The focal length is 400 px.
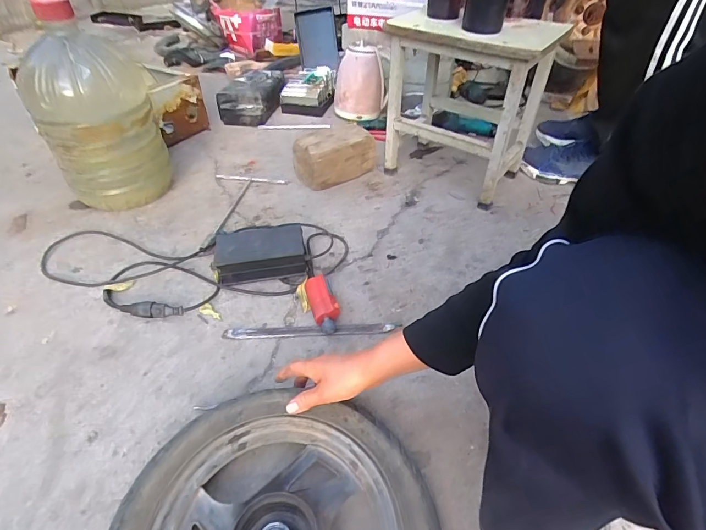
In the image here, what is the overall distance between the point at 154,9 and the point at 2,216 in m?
1.737

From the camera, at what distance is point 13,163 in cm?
100.5

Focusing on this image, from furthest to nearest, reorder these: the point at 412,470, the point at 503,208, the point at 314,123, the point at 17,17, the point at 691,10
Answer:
the point at 17,17 > the point at 314,123 > the point at 503,208 > the point at 691,10 > the point at 412,470

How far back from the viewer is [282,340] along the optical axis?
2.219 ft

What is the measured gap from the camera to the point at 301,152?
3.129 ft

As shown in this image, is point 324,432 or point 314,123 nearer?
point 324,432

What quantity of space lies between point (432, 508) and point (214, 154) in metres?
0.959

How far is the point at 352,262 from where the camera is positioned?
2.685 feet

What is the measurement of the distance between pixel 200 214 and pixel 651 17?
37.83 inches

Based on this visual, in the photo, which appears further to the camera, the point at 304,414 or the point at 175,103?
the point at 175,103

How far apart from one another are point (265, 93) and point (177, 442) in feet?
3.467

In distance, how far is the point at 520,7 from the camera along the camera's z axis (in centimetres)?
82.9

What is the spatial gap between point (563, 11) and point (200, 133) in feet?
4.027

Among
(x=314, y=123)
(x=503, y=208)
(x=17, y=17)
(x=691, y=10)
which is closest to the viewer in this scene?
(x=691, y=10)

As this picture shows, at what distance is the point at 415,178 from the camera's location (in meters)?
1.045

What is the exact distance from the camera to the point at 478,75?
142.9cm

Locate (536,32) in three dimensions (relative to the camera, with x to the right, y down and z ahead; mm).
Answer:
(369, -468, 809)

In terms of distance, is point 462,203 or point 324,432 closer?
point 324,432

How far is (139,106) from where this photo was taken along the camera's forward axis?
2.675 feet

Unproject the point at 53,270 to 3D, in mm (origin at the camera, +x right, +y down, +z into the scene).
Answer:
(-569, 11, 763)

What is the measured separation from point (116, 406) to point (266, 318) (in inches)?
9.99

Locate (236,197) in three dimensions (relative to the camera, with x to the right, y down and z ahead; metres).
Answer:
(-0.276, -0.160, 0.955)

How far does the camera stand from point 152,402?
58.9 centimetres
